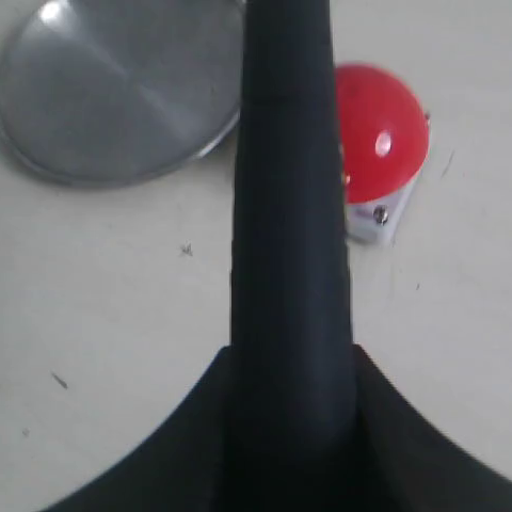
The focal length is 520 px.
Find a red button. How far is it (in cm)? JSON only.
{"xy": [383, 128], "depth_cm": 29.0}
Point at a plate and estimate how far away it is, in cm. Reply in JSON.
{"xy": [117, 91], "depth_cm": 39.8}
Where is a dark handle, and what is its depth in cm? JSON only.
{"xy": [289, 213], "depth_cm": 8.7}
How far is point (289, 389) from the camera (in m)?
0.080
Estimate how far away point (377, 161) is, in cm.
29.1
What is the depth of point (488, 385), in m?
0.290
